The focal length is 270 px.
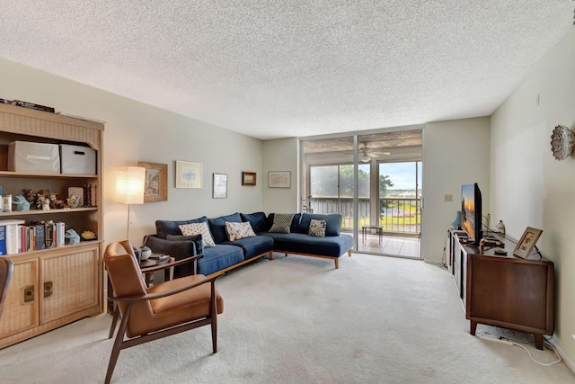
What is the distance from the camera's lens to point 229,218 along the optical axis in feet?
15.6

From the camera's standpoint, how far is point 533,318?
6.99 ft

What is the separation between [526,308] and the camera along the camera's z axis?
2.15 metres

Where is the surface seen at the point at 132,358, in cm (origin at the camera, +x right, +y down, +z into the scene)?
(-116, 124, 199)

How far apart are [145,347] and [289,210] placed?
396 cm

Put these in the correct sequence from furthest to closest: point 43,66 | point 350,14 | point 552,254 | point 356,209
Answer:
point 356,209 > point 43,66 > point 552,254 > point 350,14

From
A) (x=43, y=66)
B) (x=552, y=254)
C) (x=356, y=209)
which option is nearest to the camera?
(x=552, y=254)

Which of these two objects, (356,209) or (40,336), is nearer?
(40,336)

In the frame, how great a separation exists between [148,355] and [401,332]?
2.09 meters

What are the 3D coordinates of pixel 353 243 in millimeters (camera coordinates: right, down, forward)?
(1288, 999, 5207)

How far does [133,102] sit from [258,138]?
2.81 meters

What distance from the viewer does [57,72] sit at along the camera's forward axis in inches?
104

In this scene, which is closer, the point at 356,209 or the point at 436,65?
the point at 436,65

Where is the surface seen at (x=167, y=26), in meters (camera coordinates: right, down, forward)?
(-0.85, -1.18, 1.90)

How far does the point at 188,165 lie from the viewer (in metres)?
4.22

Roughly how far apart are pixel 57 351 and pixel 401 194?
635cm

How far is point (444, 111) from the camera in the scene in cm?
391

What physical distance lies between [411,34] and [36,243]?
3.50 meters

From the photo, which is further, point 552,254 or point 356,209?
point 356,209

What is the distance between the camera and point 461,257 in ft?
9.27

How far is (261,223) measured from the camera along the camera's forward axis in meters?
5.39

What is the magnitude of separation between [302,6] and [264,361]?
2442mm

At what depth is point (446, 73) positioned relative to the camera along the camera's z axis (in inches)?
104
